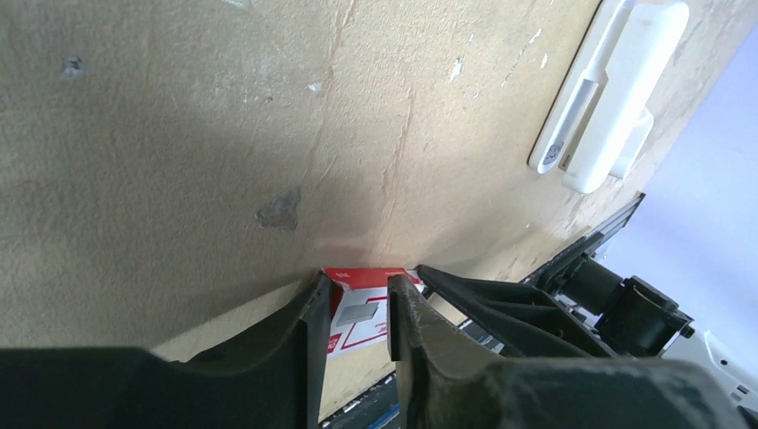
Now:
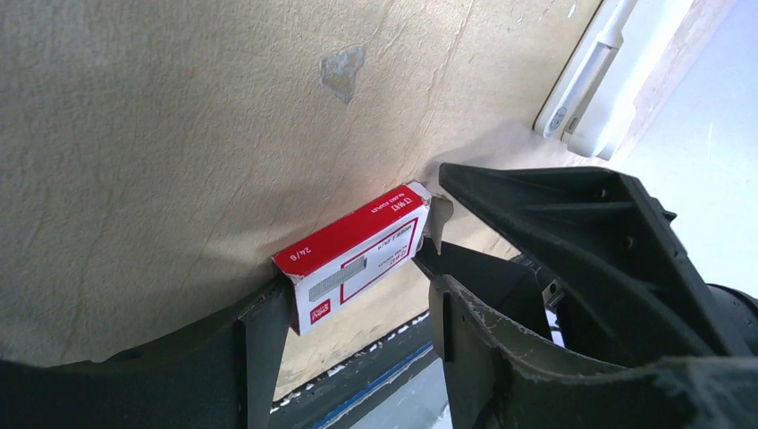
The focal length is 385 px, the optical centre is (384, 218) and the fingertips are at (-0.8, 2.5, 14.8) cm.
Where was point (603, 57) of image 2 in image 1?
[593, 90]
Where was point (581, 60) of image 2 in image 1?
[569, 95]
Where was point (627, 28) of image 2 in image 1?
[609, 67]
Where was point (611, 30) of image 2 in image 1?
[596, 68]
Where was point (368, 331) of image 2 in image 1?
[379, 368]
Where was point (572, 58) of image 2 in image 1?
[559, 95]
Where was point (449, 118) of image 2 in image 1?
[415, 197]
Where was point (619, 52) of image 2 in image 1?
[606, 89]
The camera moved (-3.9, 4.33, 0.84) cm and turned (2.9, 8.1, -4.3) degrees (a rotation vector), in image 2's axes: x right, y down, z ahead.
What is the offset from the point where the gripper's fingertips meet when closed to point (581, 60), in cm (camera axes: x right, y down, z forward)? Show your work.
Same point in image 1: (569, 95)
Lens distortion: small
Without the rotation = (569, 95) rotated by (-2.9, -8.1, 4.3) degrees = (511, 134)
Parallax in y = 134 − 60 = 74 px
Pixels from centre = 134 − 218 = -84 px
Depth = (focal length × move down − pixels from centre × move ahead) / parallax = (385 × 4.33 − (-84) × 0.84) / 74 = (1667.05 − (-70.56)) / 74 = 1737.61 / 74 = 23.5 cm
Right of the camera ≈ 12.2 cm
Down from the camera ≈ -9.7 cm
From the fingertips = (right, down, depth) − fingertips = (12.2, -9.7, 23.5) − (-0.8, 2.5, 14.8) = (13.0, -12.2, 8.7) cm
Would the fingertips close on that exact spot? no
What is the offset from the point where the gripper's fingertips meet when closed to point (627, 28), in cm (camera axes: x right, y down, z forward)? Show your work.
Same point in image 1: (609, 67)
Lens distortion: small
Without the rotation = (609, 67) rotated by (-2.9, -8.1, 4.3) degrees = (547, 112)
Parallax in y = 112 − 28 = 84 px
Pixels from centre = 112 − 218 = -106 px
Depth = (focal length × move down − pixels from centre × move ahead) / parallax = (385 × 4.33 − (-106) × 0.84) / 84 = (1667.05 − (-89.04)) / 84 = 1756.09 / 84 = 20.9 cm
Right of the camera ≈ 13.3 cm
Down from the camera ≈ -10.4 cm
From the fingertips = (right, down, depth) − fingertips = (13.3, -10.4, 20.9) − (-0.8, 2.5, 14.8) = (14.1, -12.9, 6.1) cm
Would the fingertips close on that exact spot? no
